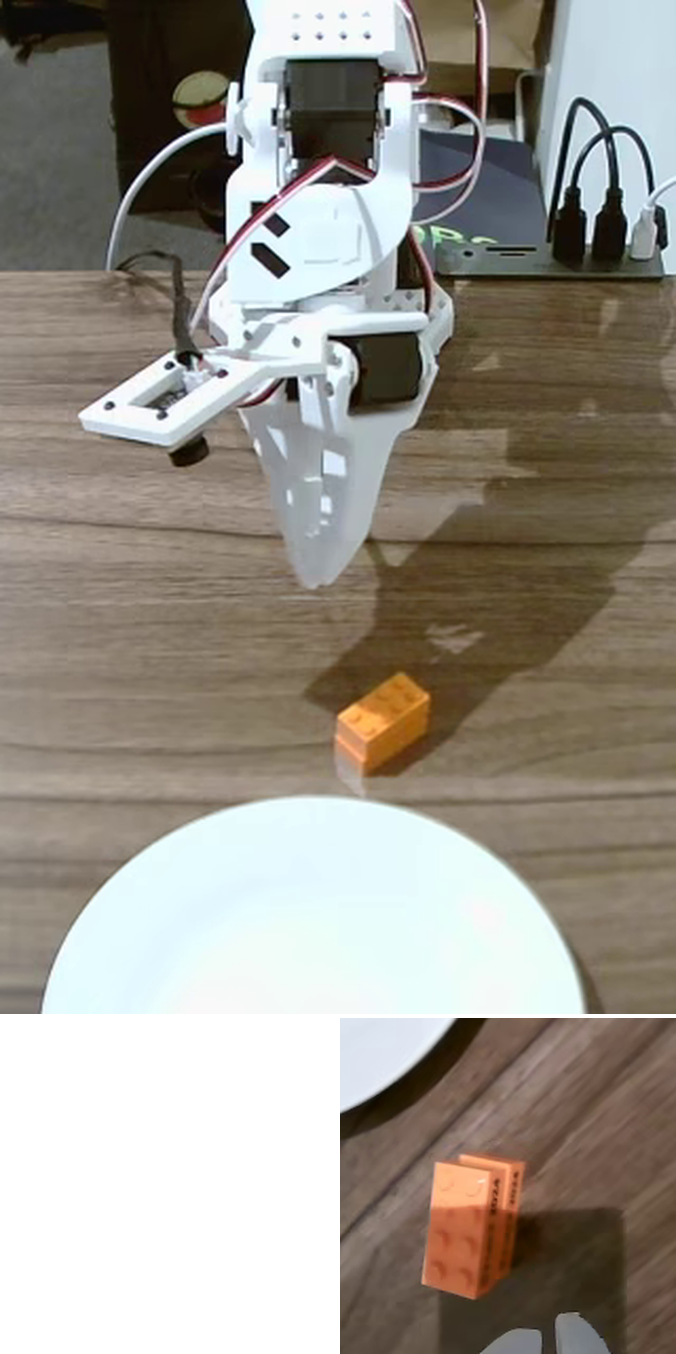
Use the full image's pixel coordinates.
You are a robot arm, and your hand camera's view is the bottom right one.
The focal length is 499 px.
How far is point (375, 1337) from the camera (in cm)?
17.9
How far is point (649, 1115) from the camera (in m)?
0.138
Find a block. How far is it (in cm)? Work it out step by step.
Position in the image: (469, 1227)
Opposite edges: (464, 1296), (480, 1157)
Span in pixels = √((480 − 464)² + (1296 − 1157)²) = 140 px
True span ≈ 4.0 cm
Depth = focal length × true span / span in pixels = 499 × 4.0 / 140 = 14.3 cm
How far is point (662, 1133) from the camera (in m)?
0.137
